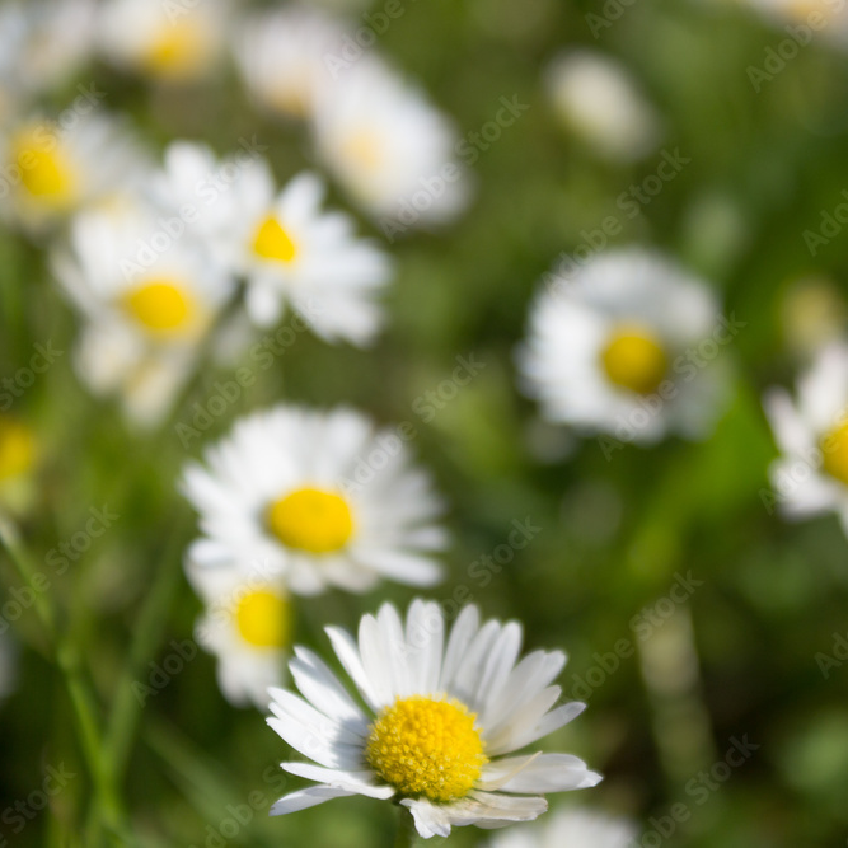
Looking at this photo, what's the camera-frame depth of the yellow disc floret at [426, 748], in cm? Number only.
12.0

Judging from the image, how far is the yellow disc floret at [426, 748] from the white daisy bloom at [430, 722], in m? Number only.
0.002

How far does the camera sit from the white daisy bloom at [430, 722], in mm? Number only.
121

